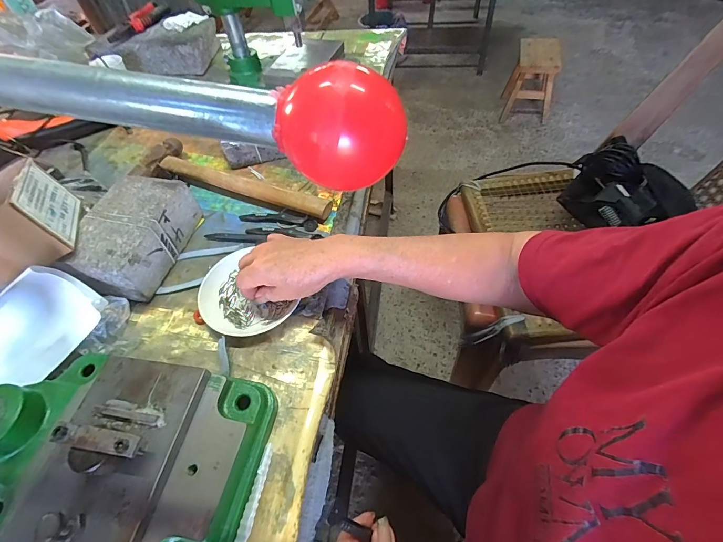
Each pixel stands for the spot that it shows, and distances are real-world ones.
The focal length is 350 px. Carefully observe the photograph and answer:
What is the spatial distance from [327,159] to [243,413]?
0.286m

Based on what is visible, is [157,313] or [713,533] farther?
[157,313]

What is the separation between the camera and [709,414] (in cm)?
17.9

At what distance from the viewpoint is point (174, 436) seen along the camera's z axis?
0.290 m

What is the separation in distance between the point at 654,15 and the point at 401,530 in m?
2.211

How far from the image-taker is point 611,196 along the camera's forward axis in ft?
1.792

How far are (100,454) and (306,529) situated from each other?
0.172m

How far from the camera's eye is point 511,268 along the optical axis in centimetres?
34.4

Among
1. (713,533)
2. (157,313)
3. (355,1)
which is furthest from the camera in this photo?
(355,1)

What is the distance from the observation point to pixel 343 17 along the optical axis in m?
2.171

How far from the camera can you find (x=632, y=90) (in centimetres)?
135.7

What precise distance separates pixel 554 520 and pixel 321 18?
2536 mm

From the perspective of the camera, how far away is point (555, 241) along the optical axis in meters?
0.314

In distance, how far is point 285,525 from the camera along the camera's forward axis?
283 millimetres

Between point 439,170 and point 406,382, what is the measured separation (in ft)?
3.328

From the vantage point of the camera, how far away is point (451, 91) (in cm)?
157.4

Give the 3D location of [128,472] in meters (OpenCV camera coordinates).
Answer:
(-0.180, 0.156, 0.274)

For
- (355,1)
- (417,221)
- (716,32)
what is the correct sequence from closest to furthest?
(716,32)
(417,221)
(355,1)

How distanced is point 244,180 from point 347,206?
0.158 meters

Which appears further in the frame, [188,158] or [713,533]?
[188,158]

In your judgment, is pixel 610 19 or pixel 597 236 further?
pixel 610 19

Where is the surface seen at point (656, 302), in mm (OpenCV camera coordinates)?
(178, 19, 214)

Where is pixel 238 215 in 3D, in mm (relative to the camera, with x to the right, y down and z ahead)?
(-174, -79, 502)
